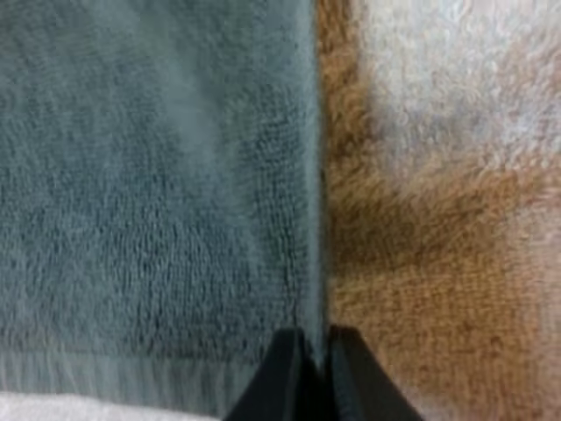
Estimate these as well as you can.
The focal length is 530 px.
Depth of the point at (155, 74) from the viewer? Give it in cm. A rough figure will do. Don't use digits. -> fifteen centimetres
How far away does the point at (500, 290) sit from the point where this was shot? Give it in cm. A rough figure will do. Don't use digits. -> sixteen centimetres
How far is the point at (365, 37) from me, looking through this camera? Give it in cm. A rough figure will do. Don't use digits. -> fifteen centimetres
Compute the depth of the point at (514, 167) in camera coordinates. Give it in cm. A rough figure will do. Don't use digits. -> fifteen centimetres
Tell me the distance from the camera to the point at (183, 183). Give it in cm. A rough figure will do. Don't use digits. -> fifteen centimetres
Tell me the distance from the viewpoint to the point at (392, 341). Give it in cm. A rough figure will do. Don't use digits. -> seventeen centimetres
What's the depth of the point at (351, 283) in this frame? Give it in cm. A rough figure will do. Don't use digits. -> seventeen centimetres
